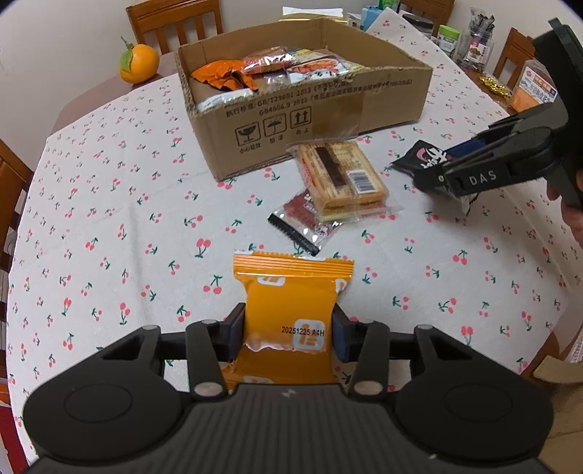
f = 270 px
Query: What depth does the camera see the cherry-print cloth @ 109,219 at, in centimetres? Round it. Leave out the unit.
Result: 23
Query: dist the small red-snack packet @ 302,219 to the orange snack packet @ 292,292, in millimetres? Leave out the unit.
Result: 83
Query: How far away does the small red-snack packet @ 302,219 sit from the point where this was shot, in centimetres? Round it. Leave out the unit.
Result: 21
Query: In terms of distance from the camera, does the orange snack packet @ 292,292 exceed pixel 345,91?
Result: No.
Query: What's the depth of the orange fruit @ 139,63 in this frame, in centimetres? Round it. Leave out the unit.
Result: 35
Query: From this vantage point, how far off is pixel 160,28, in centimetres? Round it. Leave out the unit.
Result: 76
